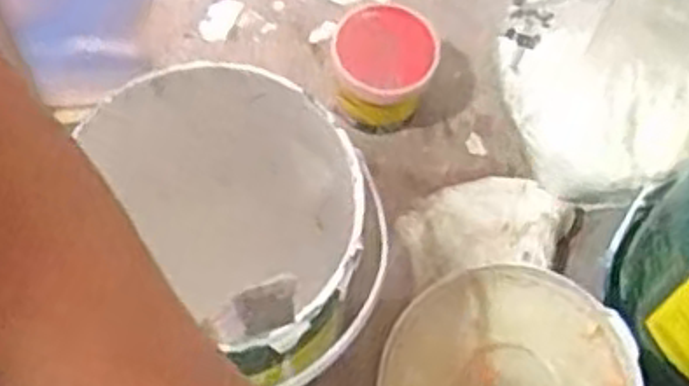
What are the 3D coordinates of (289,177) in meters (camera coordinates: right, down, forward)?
(-0.037, -0.011, 0.674)

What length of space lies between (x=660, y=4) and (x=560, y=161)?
0.144 meters

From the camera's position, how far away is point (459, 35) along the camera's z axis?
2.873 ft

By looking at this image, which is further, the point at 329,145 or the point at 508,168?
the point at 508,168

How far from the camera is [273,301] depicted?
16.50 inches

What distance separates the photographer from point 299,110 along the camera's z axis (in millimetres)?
592

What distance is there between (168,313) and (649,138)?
0.539 m

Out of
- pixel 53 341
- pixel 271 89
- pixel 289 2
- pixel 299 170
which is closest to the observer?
pixel 53 341

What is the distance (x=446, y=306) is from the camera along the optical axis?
28.46 inches

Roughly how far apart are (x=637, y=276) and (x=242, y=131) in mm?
286

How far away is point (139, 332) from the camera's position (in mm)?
303

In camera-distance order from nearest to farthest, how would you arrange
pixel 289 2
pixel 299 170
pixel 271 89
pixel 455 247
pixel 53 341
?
pixel 53 341
pixel 271 89
pixel 299 170
pixel 455 247
pixel 289 2

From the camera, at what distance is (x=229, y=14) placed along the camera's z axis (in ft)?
2.779

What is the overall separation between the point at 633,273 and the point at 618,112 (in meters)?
0.124

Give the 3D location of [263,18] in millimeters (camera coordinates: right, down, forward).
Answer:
(-69, -148, 849)

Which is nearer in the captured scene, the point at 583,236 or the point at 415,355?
the point at 415,355

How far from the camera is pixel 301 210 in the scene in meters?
0.707

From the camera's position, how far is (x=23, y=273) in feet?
0.971

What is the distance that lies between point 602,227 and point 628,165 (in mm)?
59

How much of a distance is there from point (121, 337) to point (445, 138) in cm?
55.7

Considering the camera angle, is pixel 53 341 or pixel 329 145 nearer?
pixel 53 341

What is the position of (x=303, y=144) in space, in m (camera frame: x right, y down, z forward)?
(-0.025, -0.030, 0.625)

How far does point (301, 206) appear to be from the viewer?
0.703 m
